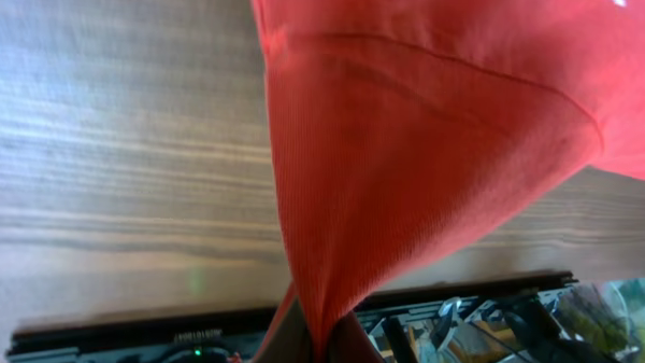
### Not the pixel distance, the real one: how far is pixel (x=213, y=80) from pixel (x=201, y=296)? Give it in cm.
about 22.5 cm

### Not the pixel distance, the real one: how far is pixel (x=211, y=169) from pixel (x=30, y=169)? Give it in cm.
about 9.7 cm

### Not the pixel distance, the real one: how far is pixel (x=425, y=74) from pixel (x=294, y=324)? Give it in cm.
about 18.4 cm

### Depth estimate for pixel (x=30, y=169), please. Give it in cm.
about 19.4 cm

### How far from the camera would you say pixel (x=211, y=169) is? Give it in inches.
about 9.0 in

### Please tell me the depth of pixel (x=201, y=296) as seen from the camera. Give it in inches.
about 13.0 in

